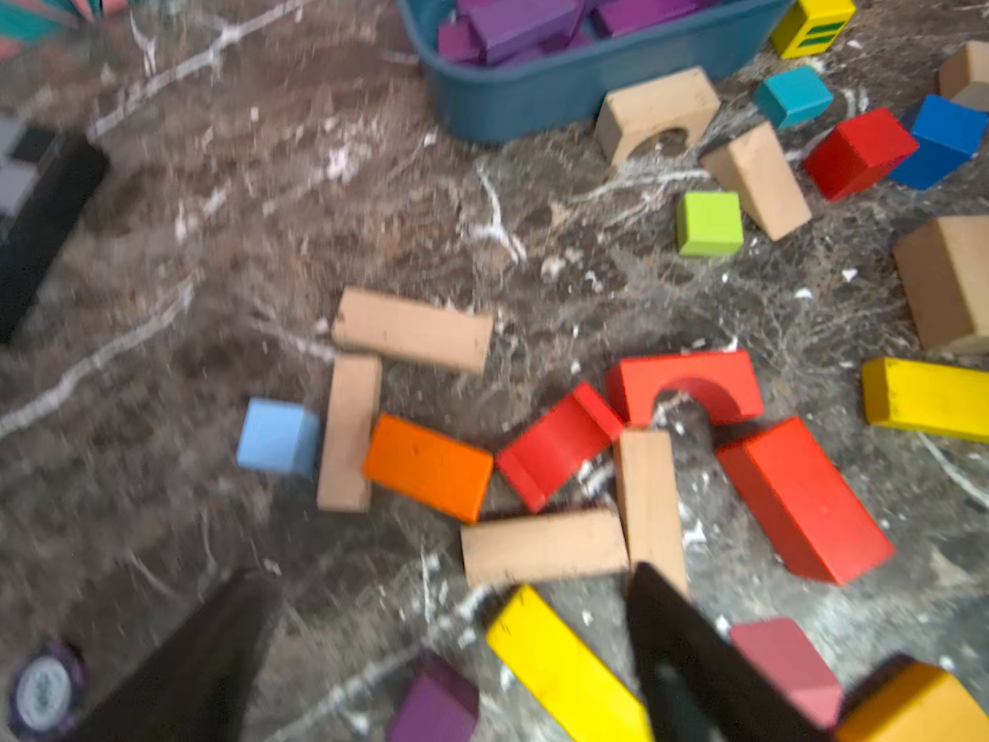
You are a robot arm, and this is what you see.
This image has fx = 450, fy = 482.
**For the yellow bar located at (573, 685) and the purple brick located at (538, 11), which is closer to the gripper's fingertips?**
The yellow bar

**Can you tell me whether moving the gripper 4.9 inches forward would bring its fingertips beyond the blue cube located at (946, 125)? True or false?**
False

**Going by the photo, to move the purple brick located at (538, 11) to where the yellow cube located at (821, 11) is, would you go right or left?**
Right

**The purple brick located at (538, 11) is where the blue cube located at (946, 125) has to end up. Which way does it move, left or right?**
Left

